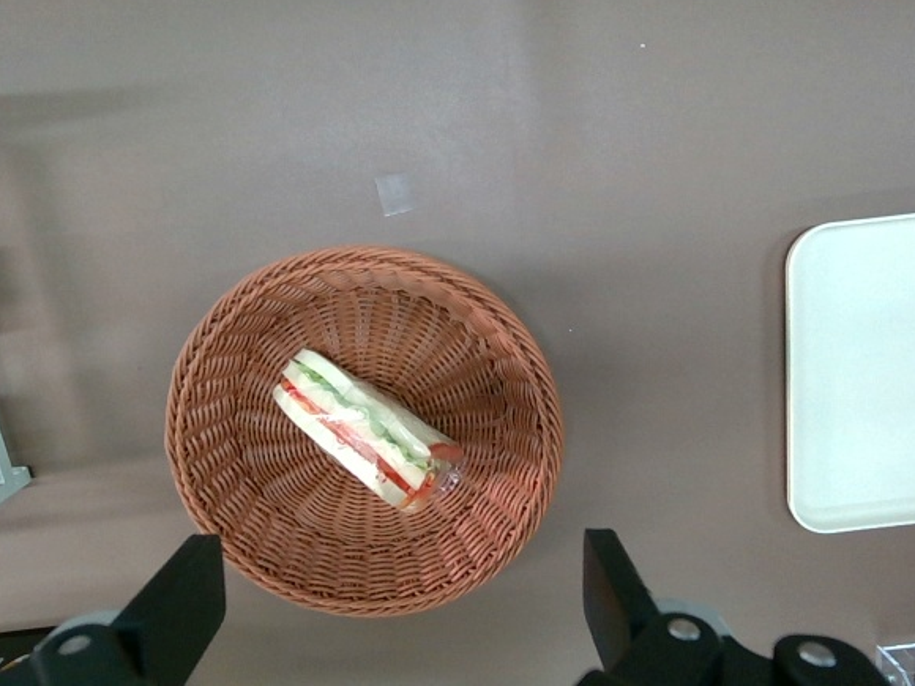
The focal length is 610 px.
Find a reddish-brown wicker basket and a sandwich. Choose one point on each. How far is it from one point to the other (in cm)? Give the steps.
Reddish-brown wicker basket: at (243, 379), depth ≈ 49.0 cm
Sandwich: at (365, 428), depth ≈ 40.7 cm
Gap in the image plane ≈ 11.1 cm
Depth gap = 49.0 - 40.7 = 8.3 cm
Straight-line distance = √(gap in the image plane² + depth gap²) = √(11.1² + 8.3²) = 13.9 cm
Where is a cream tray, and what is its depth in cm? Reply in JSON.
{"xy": [874, 372], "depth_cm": 50.2}
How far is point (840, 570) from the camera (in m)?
0.539
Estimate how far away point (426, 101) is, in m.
0.466
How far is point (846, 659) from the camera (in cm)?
9.3
